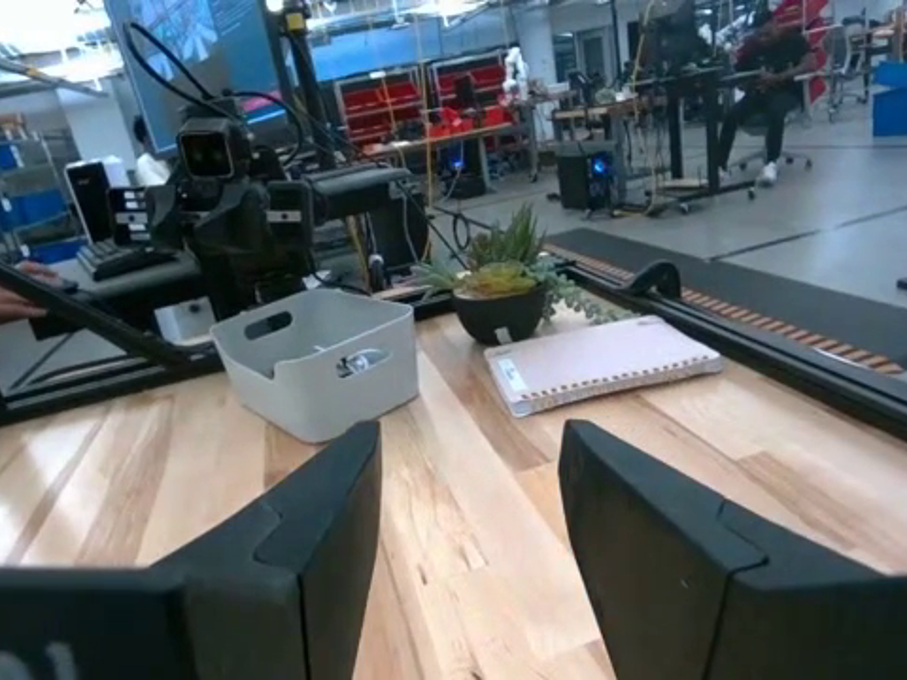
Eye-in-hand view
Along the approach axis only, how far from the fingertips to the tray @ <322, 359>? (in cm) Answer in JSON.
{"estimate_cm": 36.8}
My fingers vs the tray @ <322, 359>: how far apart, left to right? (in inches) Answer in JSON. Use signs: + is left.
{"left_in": 3.4}
